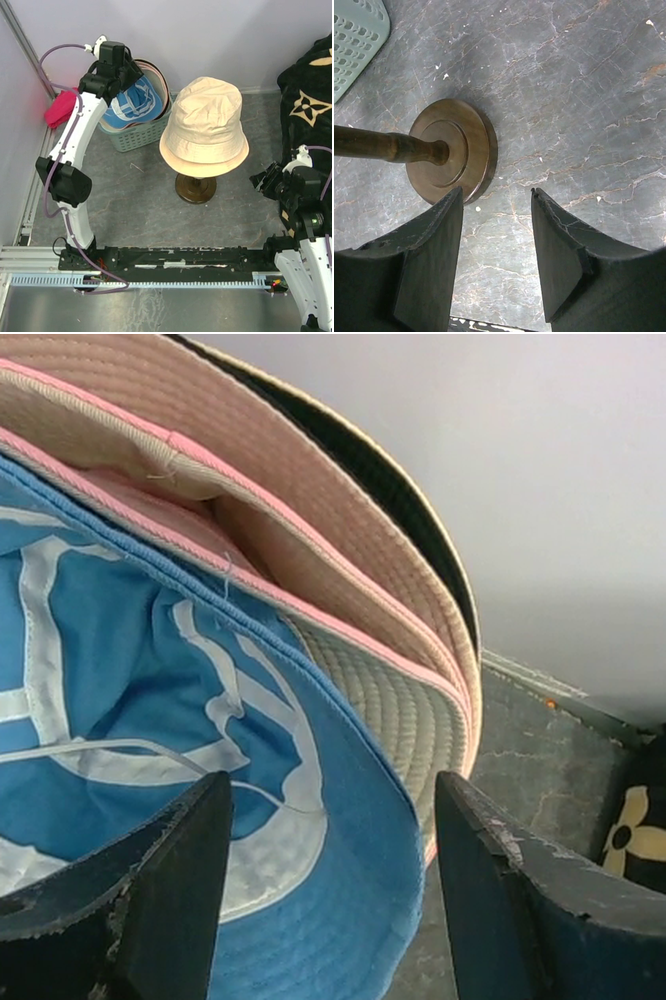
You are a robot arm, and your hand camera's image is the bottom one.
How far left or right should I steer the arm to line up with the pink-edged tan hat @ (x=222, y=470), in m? Just about 0.023 m to the left.
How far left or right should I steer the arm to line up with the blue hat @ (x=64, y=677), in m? Just about 0.113 m to the left.
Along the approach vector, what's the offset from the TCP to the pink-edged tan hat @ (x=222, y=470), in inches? Looks like 1.7 in.
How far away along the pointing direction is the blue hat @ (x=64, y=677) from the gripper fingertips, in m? 0.094 m along the approach axis.
